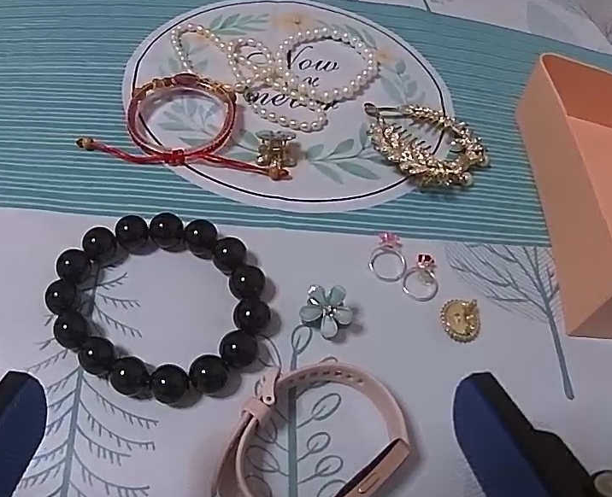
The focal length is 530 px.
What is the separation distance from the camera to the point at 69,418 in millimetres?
185

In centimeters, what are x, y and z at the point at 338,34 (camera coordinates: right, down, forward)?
(2.5, -15.1, 35.1)

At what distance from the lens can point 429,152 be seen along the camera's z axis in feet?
0.98

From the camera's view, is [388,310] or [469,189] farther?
[469,189]

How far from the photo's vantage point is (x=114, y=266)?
22.6 centimetres

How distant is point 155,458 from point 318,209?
14.2 cm

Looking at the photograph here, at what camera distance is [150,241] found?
23.6 cm

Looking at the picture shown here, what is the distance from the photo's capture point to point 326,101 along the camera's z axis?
1.008 ft

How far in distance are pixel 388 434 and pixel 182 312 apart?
0.10 m

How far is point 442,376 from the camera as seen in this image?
22.1 centimetres

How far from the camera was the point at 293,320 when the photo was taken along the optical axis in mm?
226

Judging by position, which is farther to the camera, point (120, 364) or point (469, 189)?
point (469, 189)

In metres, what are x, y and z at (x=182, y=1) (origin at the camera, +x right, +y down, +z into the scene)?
(-0.090, -0.187, 0.357)

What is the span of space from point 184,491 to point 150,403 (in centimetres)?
3.8

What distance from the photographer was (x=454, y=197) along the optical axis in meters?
0.28

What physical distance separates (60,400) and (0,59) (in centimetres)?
24.5

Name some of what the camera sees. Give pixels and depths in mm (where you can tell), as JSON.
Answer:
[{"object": "pink watch band", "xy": [315, 453]}, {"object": "flower brooch", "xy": [329, 312], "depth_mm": 217}, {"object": "black bead bracelet", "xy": [158, 306]}, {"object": "red cord bracelet", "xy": [172, 119]}, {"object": "gold pendant", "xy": [461, 321], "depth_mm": 234}]

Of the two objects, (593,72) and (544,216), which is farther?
(593,72)
